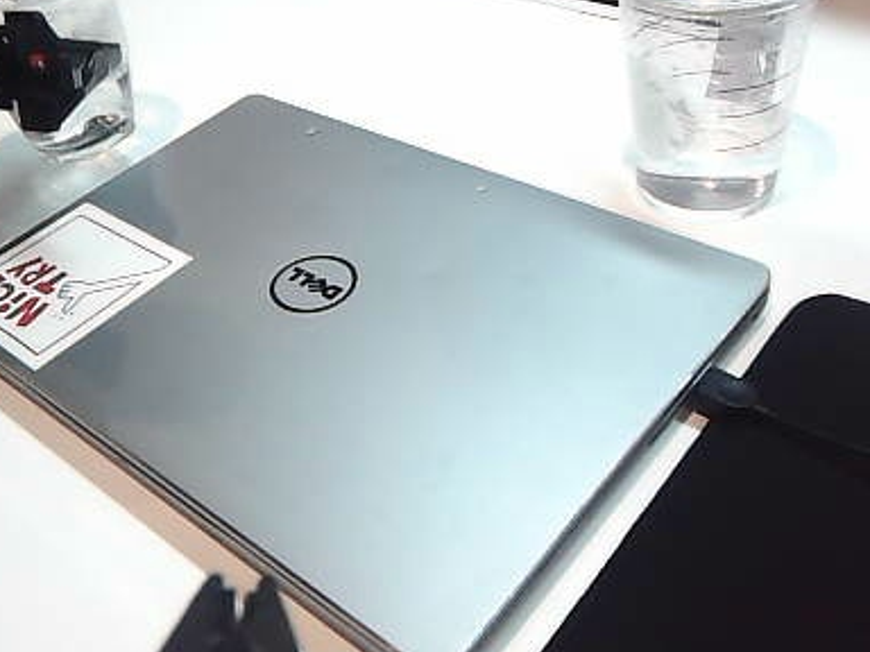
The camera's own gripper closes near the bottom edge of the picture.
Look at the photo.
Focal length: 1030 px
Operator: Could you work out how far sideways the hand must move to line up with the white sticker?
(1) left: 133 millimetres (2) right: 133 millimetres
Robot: 1
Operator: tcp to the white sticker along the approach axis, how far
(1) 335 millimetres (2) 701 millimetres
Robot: 1
